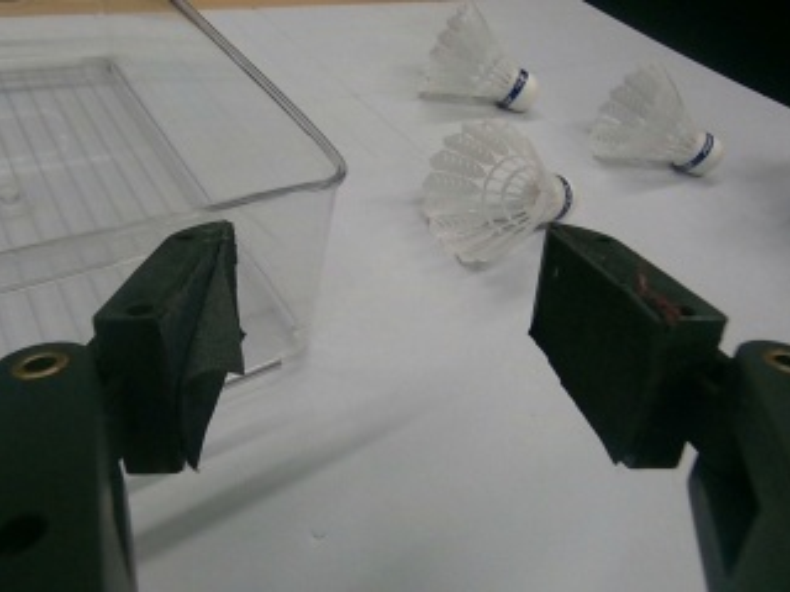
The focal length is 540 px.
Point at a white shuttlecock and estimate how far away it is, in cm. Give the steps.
Pixel: (645, 129)
Opposite edges: (653, 162), (668, 75)
Size in pixels = sqrt((668 - 653)**2 + (162 - 75)**2) = 88 px
Actual size ~ 5.3 cm
Distance from the camera = focal length * actual size / size in pixels = 540 * 5.3 / 88 = 32.5 cm
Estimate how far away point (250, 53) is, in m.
0.371
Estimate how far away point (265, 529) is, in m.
0.149
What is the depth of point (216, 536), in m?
0.145
